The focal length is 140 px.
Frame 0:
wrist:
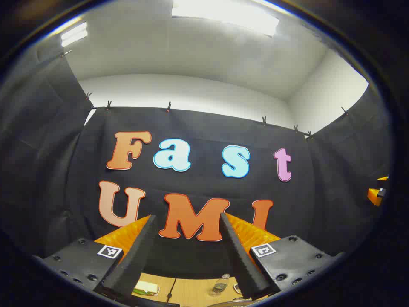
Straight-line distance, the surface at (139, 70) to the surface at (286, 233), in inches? 97.8 inches
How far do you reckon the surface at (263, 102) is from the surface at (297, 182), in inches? 53.0 inches
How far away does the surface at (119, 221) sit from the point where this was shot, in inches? 20.6 inches
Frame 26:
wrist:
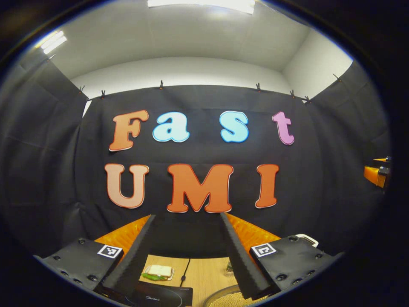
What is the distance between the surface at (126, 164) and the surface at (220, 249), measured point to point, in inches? 30.5 inches
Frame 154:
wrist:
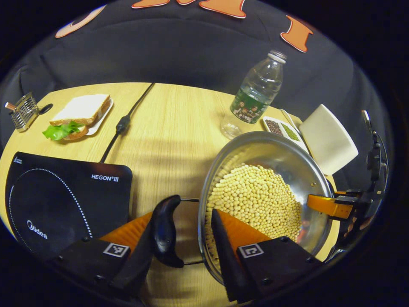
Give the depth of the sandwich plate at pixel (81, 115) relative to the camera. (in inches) 6.0 inches
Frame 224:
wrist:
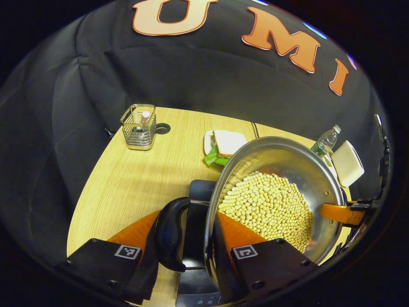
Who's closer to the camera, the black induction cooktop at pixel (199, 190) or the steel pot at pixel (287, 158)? the steel pot
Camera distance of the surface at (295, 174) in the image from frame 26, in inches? 27.3 inches
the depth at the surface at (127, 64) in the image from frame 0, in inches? 48.4 inches
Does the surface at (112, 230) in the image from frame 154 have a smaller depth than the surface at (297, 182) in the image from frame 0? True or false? true
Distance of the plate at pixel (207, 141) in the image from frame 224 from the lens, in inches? 15.3 inches
